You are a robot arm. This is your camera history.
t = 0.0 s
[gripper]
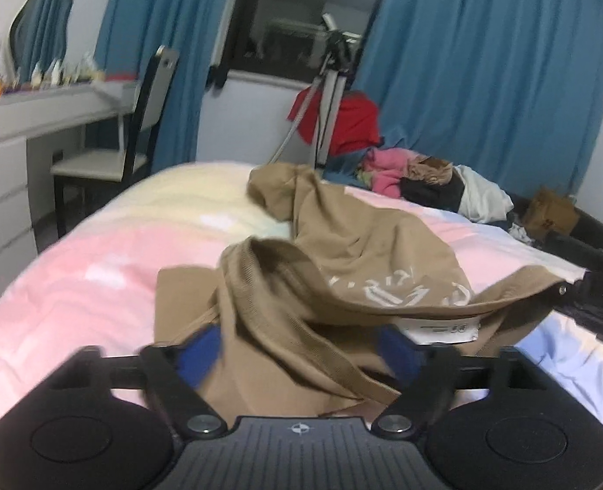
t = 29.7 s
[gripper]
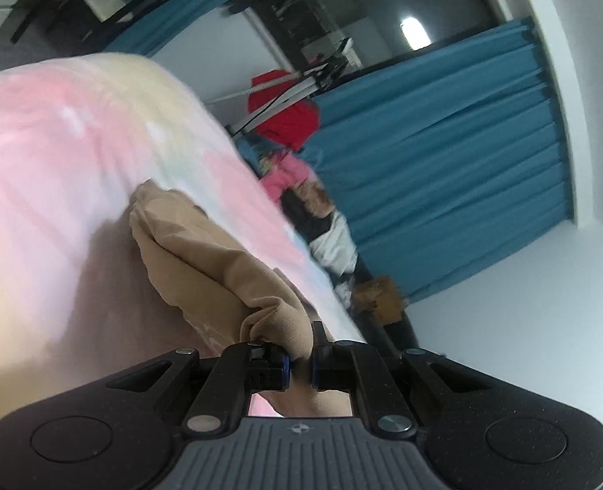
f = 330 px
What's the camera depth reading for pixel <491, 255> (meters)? The range from the camera to pixel <491, 255> is 2.140 metres.
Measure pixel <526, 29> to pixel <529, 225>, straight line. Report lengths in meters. Pixel <526, 29> and pixel <529, 225> are 1.438 metres apart.
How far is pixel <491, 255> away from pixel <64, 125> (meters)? Measured point to point, pixel <491, 255> and pixel <64, 125> are 2.528 metres apart.
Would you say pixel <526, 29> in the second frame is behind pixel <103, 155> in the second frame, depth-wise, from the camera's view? Yes
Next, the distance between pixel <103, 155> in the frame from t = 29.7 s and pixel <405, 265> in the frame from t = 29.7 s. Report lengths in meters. Pixel <103, 155> in the frame from t = 29.7 s and pixel <405, 265> in the frame from t = 29.7 s sit about 2.080 metres from each other.
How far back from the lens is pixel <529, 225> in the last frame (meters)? The distance from the camera to pixel <529, 225> in the last frame is 2.022 metres.
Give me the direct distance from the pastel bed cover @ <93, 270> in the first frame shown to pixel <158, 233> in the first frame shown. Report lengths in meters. Between the pastel bed cover @ <93, 270> in the first frame shown and pixel <158, 233> in the first frame shown, the distance is 0.103 metres.
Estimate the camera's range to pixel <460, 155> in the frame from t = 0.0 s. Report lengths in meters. The image puts pixel <460, 155> in the frame from t = 0.0 s at a depth of 1.594 metres.
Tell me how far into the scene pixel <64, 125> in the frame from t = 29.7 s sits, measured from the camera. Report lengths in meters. The camera sees pixel <64, 125> in the frame from t = 29.7 s at a depth of 0.300 metres.
